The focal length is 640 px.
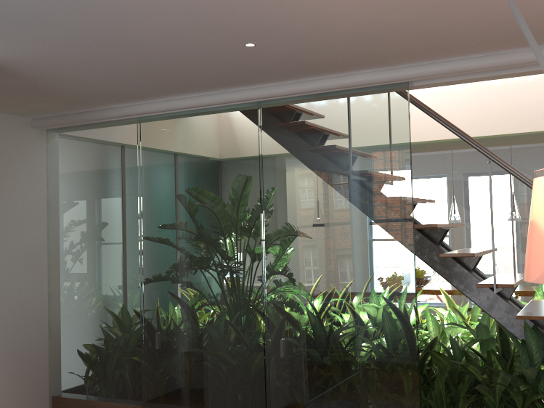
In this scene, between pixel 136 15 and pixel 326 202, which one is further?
pixel 326 202

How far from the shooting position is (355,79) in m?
3.45

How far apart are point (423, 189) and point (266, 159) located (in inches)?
98.1

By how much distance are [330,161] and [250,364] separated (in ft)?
4.23

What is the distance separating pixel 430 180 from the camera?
5.83 meters

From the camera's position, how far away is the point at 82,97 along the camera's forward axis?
13.0 ft

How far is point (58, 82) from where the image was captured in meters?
3.56

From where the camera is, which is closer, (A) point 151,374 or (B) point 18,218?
(A) point 151,374

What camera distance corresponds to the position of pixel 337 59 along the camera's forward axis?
3.19 meters

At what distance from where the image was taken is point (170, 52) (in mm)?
3012

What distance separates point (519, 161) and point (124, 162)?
3.31 meters

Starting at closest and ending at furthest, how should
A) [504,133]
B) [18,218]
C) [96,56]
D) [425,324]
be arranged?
[96,56] < [18,218] < [425,324] < [504,133]

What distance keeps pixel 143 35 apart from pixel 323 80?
1144mm

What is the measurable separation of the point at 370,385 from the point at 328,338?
34 centimetres

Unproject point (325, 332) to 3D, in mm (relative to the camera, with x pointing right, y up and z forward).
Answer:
(299, -723, 3611)

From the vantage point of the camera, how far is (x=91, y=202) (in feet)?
14.8

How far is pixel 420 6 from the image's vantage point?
243 cm

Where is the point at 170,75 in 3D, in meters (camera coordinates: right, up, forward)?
(-0.54, 0.68, 3.46)

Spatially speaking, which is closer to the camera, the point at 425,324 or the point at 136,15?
the point at 136,15

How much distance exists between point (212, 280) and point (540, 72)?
2209 millimetres

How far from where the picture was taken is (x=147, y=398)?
4190 mm

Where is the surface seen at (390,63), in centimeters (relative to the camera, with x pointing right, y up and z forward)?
(61, 72, 328)

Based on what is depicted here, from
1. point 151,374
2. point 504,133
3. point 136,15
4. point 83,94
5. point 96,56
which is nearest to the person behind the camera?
point 136,15
